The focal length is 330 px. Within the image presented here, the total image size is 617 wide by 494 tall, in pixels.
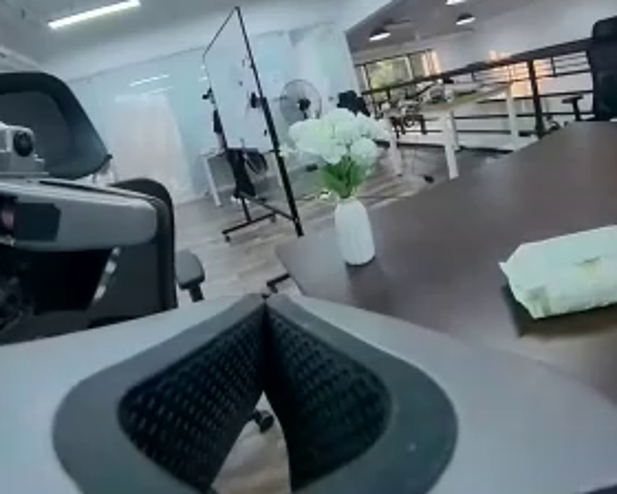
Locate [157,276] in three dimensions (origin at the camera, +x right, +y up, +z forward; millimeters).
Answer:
(-299, -71, 650)

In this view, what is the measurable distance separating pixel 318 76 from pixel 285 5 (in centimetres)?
127.3

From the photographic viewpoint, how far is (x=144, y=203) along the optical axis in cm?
17.0

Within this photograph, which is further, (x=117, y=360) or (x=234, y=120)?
(x=234, y=120)

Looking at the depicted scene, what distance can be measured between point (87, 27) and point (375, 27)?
468.2 centimetres

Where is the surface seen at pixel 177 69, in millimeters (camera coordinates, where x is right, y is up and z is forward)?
(-1923, 2498, 4104)

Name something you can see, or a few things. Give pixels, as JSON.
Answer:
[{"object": "wet wipes pack", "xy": [580, 267]}]

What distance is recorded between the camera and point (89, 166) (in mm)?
454

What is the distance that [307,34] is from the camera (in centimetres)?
449.1

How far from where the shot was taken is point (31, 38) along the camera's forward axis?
330.9 centimetres

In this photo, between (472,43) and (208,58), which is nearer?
(208,58)

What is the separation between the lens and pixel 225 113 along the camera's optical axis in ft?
8.240

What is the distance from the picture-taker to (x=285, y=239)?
290.2 cm

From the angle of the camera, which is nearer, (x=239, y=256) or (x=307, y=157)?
(x=307, y=157)

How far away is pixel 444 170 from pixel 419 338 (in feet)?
11.886

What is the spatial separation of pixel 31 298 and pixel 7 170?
8.7 cm

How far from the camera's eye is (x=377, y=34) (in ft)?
15.225

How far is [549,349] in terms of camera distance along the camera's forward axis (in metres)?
0.347
